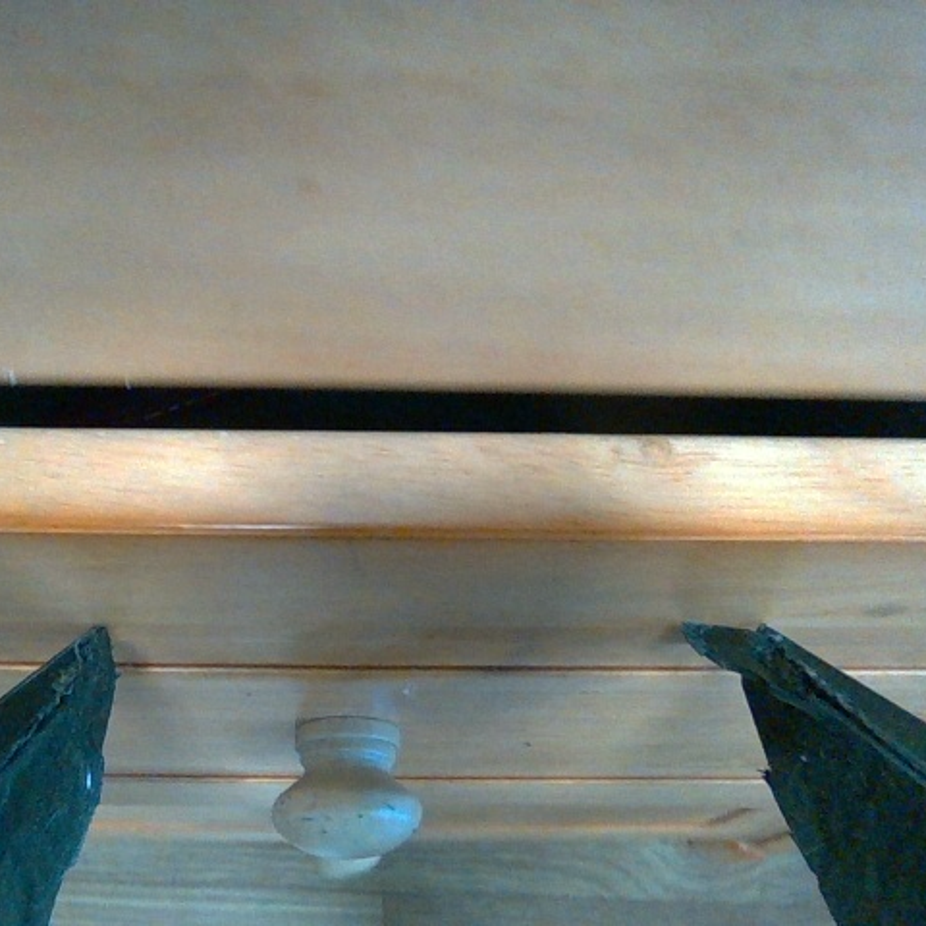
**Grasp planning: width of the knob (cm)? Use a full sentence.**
The estimated width of the knob is 1.8 centimetres.

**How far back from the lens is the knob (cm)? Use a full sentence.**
Measured from the camera, the knob is 10.6 centimetres away.

